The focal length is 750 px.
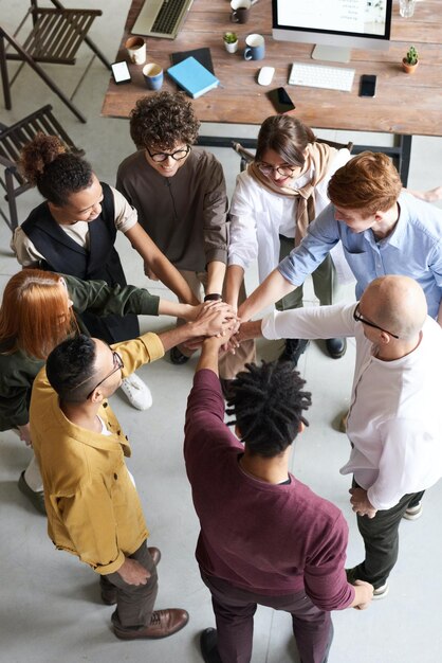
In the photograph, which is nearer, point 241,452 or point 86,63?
point 241,452

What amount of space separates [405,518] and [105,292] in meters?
1.54

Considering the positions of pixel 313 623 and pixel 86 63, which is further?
pixel 86 63

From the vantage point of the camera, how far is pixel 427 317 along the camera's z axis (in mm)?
2139

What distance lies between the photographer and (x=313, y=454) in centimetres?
335

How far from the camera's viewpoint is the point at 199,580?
3.05m

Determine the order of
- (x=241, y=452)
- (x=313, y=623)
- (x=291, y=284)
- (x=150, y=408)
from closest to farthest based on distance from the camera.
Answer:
(x=241, y=452)
(x=313, y=623)
(x=291, y=284)
(x=150, y=408)

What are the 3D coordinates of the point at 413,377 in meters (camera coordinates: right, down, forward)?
(0.53, 0.13, 2.08)

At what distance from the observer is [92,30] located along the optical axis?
17.5 feet

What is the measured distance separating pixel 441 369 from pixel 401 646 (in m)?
1.28

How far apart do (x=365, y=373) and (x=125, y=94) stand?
231 cm

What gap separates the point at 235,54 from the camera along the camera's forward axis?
399 cm

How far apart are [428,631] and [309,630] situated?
2.12ft

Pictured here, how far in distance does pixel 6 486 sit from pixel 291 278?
1.60 meters

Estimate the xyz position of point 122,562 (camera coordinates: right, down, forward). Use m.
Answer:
(-0.31, 0.73, 2.38)

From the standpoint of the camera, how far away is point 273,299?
116 inches

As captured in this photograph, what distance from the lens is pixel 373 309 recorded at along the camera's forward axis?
2029 millimetres

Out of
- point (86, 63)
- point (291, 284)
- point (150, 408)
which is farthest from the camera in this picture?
point (86, 63)

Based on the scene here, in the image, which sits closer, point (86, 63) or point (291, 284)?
point (291, 284)

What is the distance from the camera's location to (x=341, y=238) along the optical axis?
8.86 ft

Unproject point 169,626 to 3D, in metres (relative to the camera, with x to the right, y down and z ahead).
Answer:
(-0.20, 1.13, 2.88)

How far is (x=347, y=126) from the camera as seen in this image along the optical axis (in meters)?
3.68

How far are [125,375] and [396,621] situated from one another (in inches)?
55.9
